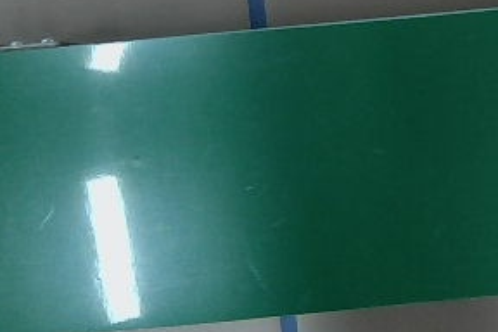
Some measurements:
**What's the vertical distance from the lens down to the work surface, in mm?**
482 millimetres

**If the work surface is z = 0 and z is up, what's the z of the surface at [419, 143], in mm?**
70 millimetres

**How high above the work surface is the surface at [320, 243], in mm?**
72 millimetres

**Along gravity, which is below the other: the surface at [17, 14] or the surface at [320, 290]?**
The surface at [17, 14]

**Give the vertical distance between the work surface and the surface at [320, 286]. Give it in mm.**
73 millimetres

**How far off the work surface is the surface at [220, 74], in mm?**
69 millimetres

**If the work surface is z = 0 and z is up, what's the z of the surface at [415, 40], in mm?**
69 millimetres

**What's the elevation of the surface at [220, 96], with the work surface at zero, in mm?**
69 millimetres

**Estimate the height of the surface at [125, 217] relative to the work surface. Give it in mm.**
70 millimetres

